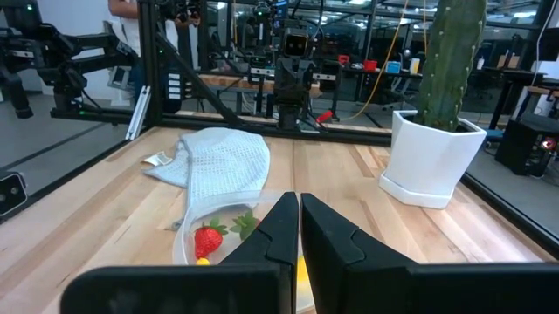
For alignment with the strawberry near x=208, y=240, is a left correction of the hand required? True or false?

True.

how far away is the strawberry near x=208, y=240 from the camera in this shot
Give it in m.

0.313

